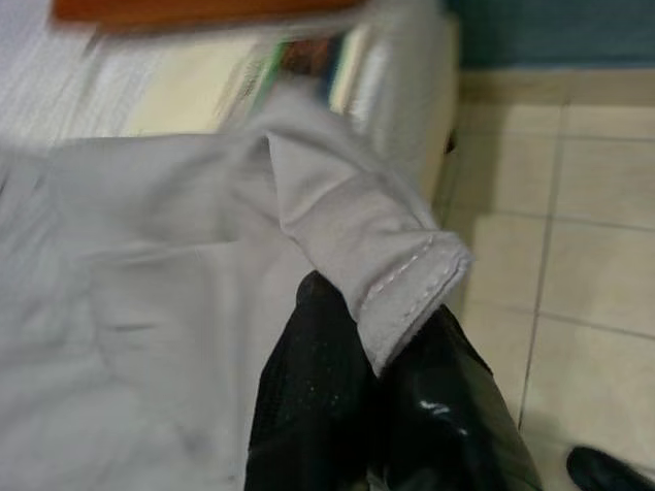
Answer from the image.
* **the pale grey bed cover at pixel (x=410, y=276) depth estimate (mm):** 61
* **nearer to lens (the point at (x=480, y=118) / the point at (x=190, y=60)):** point at (x=190, y=60)
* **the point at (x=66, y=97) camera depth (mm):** 663
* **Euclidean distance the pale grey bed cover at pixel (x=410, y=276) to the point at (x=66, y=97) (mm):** 779
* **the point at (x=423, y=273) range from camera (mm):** 60
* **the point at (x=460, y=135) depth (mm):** 913
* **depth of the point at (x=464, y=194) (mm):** 858
